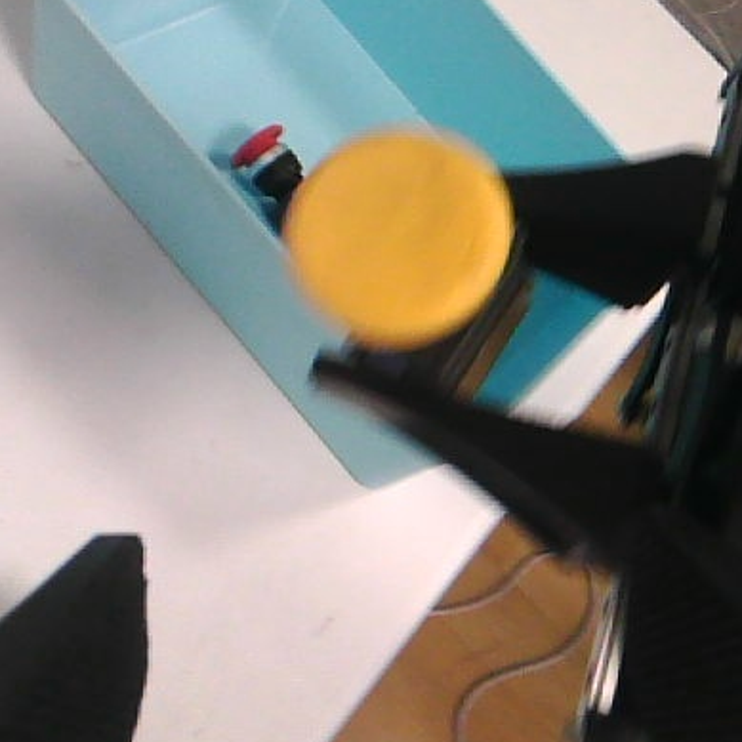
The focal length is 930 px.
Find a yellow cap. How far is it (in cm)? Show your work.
Location: (401, 222)
Edge pixels: (326, 311), (482, 155)
Size in pixels = sqrt((482 - 326)**2 + (311 - 155)**2) = 221 px
True size ~ 4.0 cm
Distance from the camera = focal length * true size / size in pixels = 930 * 4.0 / 221 = 16.8 cm
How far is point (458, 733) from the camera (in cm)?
128.0
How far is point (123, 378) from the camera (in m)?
0.51
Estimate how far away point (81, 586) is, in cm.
9.0
